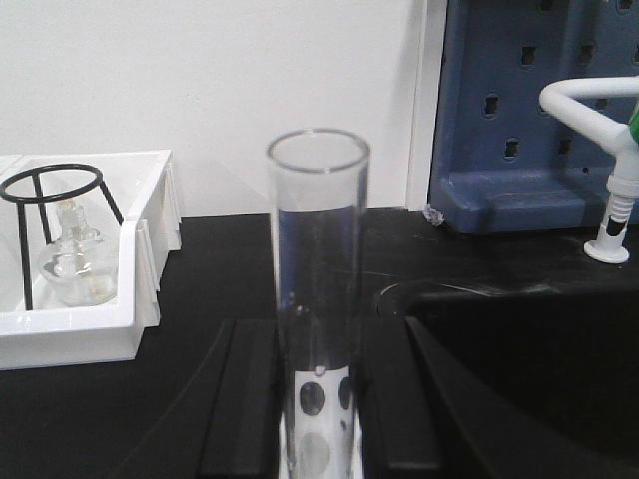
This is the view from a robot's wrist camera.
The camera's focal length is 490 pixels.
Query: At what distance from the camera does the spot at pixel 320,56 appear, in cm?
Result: approx. 57.2 cm
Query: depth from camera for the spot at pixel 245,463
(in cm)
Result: approx. 7.1 cm
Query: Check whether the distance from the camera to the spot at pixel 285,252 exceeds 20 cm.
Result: no
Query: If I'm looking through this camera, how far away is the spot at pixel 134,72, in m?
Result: approx. 0.560 m
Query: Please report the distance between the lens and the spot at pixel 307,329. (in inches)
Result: approx. 3.9 in
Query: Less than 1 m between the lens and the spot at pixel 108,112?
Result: yes
